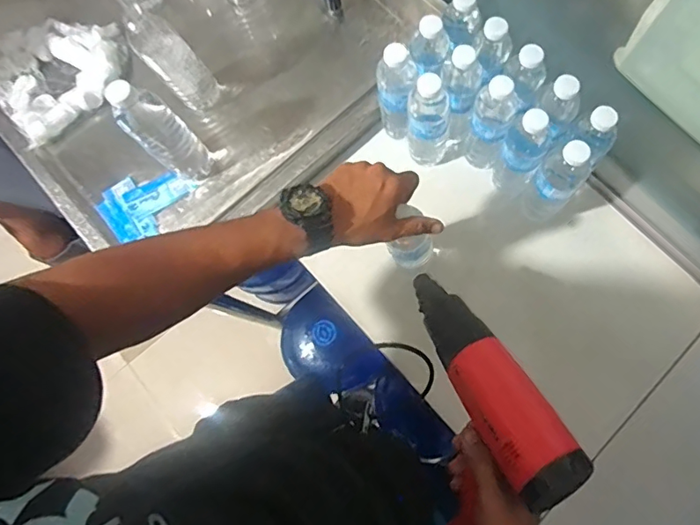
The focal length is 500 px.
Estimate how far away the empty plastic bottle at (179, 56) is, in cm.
73.3
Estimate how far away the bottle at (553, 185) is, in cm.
70.2
